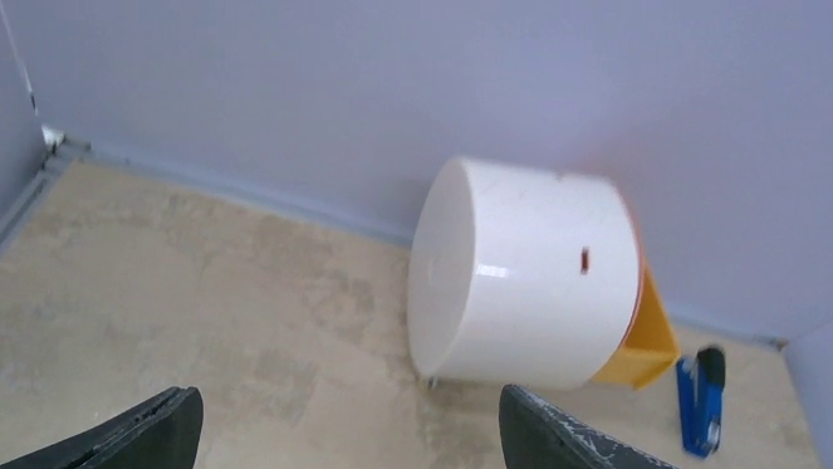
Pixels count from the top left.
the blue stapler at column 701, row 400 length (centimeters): 14.7
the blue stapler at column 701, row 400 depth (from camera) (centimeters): 70.6
